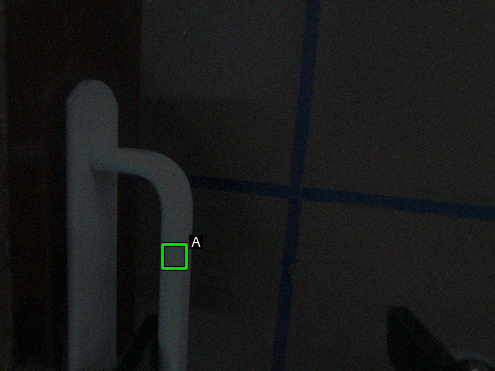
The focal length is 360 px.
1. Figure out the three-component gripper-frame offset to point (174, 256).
The move is 3.7 centimeters to the left, 3.8 centimeters up and 3.5 centimeters back.
